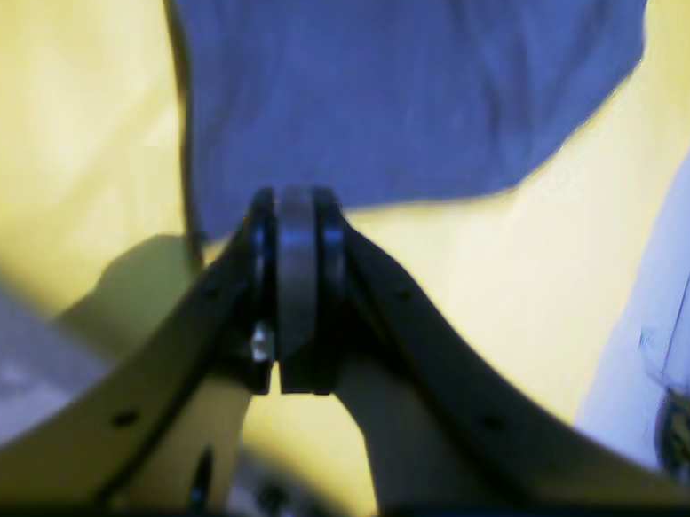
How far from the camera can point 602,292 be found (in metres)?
0.438

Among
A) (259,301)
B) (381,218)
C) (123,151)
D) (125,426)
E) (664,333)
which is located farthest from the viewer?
(664,333)

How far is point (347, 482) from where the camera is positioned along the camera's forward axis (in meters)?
0.241

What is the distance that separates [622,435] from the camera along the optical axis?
53.0 cm

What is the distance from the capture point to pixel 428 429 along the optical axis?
65 millimetres

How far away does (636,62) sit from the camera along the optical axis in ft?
1.366

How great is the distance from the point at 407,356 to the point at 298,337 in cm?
3.2

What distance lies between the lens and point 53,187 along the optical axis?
0.135 meters

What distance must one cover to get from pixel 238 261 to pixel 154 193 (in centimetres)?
8.0

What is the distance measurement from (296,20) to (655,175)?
43.8 cm

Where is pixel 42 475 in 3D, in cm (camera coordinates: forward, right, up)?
(4.7, -3.1, -2.2)

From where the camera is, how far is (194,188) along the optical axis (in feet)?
0.540

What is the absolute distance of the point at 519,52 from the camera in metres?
0.294

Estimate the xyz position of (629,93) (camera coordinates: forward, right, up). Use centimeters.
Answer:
(41.6, 23.2, 13.6)

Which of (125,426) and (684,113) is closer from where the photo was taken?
(125,426)

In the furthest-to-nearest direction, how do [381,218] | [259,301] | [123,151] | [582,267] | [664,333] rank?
[664,333] > [582,267] > [381,218] > [123,151] > [259,301]

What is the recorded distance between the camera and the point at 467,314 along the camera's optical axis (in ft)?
0.978

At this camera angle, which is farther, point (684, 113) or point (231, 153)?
point (684, 113)

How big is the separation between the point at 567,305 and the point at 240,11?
0.332 metres

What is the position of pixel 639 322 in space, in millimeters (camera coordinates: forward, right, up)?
(520, 294, -63)

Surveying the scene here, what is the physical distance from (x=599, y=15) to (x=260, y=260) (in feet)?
1.226

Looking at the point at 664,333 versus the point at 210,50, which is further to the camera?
the point at 664,333
